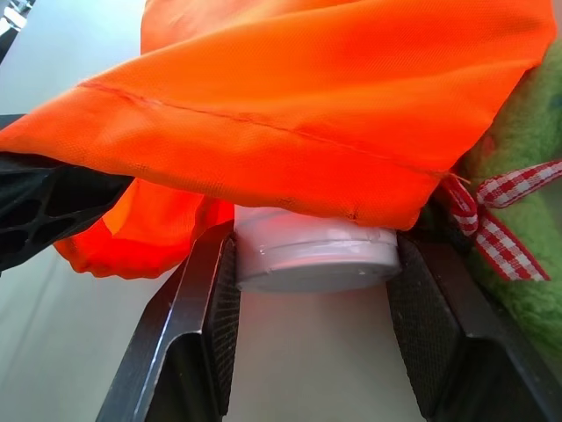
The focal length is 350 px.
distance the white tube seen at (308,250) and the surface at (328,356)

approximately 0.035 metres

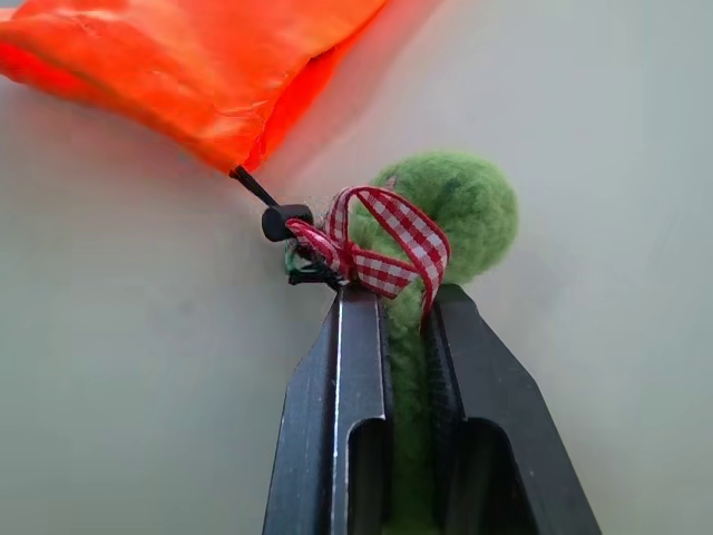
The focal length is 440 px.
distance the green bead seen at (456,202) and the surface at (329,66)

approximately 0.092 metres

